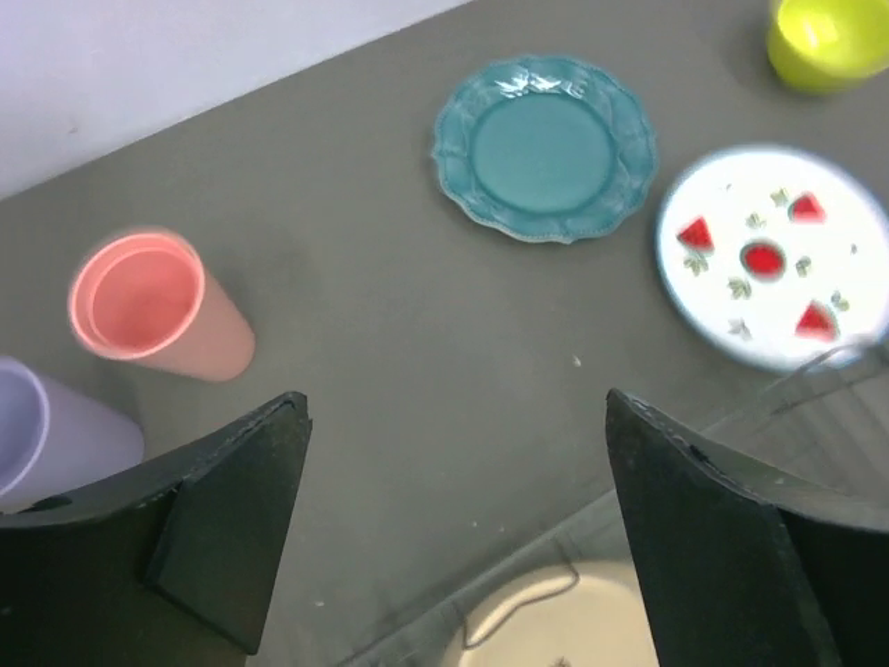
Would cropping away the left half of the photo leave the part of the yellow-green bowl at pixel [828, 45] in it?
yes
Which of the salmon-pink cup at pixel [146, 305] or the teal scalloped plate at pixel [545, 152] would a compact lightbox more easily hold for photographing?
the salmon-pink cup
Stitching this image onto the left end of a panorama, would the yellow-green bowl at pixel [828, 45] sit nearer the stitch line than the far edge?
yes
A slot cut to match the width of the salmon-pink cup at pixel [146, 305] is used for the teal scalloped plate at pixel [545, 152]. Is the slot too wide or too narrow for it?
too narrow
